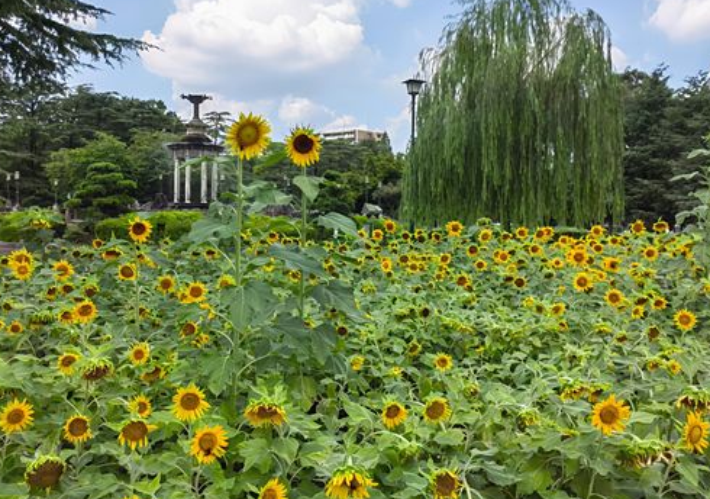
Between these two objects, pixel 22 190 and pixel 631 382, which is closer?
pixel 631 382

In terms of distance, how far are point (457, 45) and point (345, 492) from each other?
34.9ft

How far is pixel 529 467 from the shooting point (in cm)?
136

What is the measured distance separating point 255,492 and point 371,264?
240 centimetres

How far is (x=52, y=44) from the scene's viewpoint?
9174 mm

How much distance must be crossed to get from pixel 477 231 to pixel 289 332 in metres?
2.99

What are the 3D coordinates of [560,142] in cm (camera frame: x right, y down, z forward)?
(335, -174, 1038)

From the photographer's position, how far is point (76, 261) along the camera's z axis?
11.5 ft

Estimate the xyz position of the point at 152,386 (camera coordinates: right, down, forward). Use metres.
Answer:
(-0.55, 0.37, 1.68)

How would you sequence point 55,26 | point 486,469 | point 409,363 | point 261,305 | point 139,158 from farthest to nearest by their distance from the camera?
point 139,158
point 55,26
point 409,363
point 261,305
point 486,469

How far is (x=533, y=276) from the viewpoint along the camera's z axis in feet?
11.7

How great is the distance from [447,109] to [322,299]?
9.42 metres

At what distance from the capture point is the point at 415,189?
10.8 metres

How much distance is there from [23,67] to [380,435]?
382 inches

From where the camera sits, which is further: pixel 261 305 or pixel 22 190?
pixel 22 190

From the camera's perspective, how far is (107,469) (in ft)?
4.58

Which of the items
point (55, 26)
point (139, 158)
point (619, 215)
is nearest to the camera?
point (55, 26)

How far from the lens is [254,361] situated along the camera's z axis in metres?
1.75

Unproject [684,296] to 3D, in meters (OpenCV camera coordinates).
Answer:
(1.62, 0.23, 3.11)

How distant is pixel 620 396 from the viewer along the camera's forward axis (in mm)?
1679

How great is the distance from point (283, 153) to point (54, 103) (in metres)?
49.6

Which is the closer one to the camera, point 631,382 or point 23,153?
point 631,382

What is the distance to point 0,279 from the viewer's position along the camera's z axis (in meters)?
3.00
